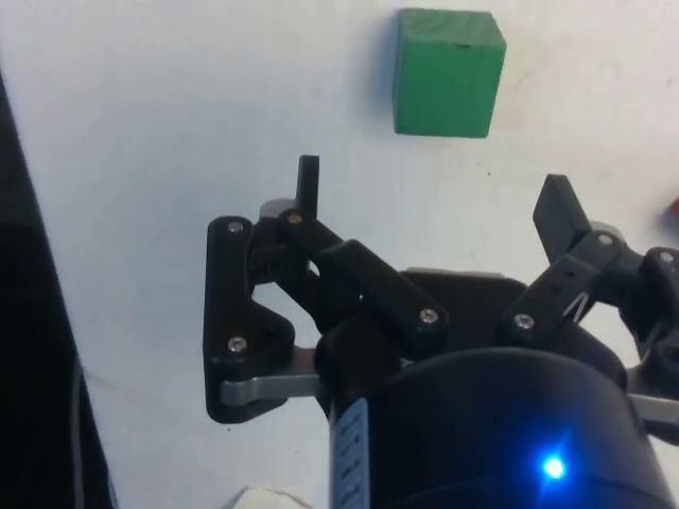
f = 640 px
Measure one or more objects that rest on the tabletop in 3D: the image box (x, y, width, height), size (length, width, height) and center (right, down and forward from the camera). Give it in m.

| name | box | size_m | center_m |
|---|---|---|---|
| green cube | [394, 8, 112, 130] | [0.051, 0.050, 0.050] | [0.054, -0.098, 0.345] |

